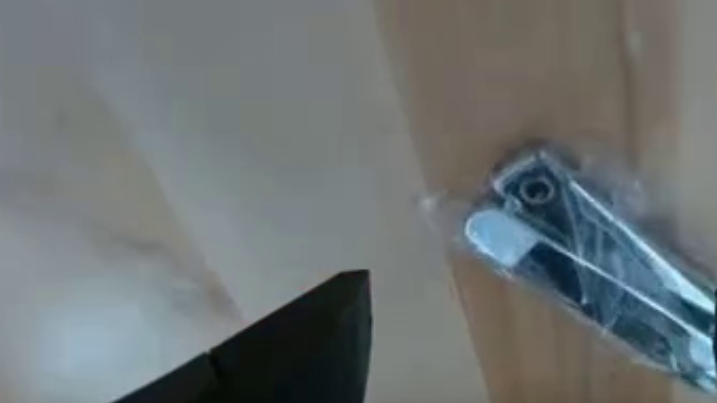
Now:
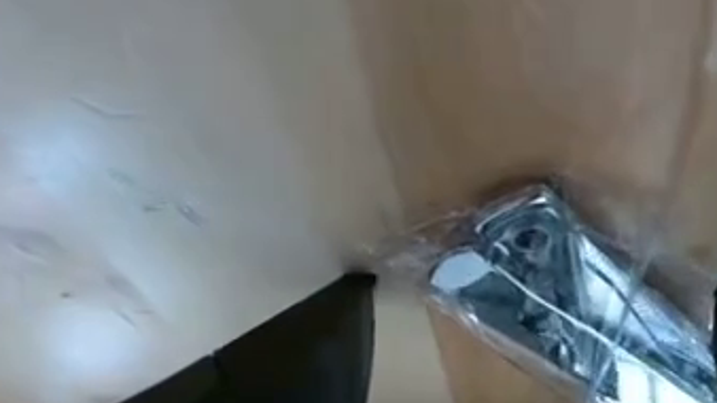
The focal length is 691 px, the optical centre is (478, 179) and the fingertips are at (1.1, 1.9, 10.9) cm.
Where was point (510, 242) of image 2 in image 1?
[521, 195]
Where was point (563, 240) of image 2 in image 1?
[562, 191]
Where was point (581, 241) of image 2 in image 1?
[577, 191]
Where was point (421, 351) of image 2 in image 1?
[458, 338]
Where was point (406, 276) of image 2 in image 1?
[442, 233]
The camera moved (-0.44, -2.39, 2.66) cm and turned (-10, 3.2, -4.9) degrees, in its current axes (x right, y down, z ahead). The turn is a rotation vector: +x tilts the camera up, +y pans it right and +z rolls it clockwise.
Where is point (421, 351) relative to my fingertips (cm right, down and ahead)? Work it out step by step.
Same point in image 1: (458, 338)
Lens distortion: small
Without the rotation = (458, 338) rotated by (10, -3.2, 4.9) degrees = (412, 211)
Shift in y = 211 − 351 = -140 px
Pixels from centre = 211 − 179 = 32 px
Depth = (focal length × move down − pixels from centre × move ahead) ÷ shift = (691 × (-2.39) − 32 × 2.66) ÷ (-140) = (-1651.49 − 85.12) ÷ (-140) = -1736.61 ÷ (-140) = 12.4 cm
Right of the camera = (x − centre x) × depth ÷ focal length = (421 − 478) × 12.4 ÷ 691 = -1.0 cm
Down from the camera = (y − centre y) × depth ÷ focal length = (351 − 179) × 12.4 ÷ 691 = 3.1 cm
Offset = (right, down, depth) − fingertips = (-1.0, 3.1, 12.4) − (1.1, 1.9, 10.9) = (-2.1, 1.2, 1.5) cm
Between the fingers? maybe
